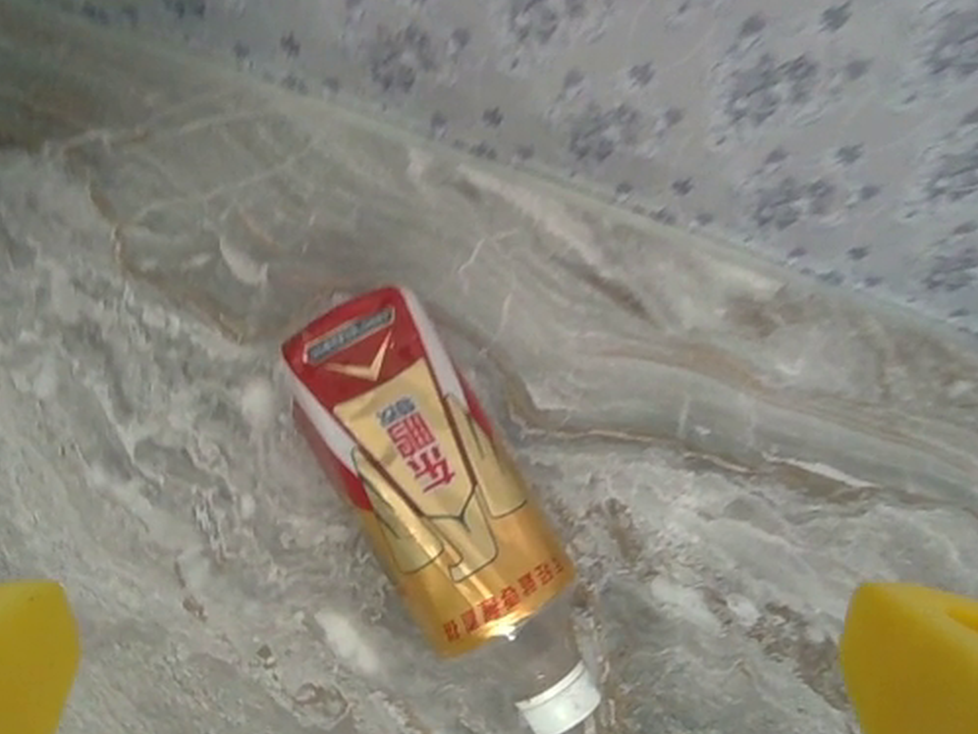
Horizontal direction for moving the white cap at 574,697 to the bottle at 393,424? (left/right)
left
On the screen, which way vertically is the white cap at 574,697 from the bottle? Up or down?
down
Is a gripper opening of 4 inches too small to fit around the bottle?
No
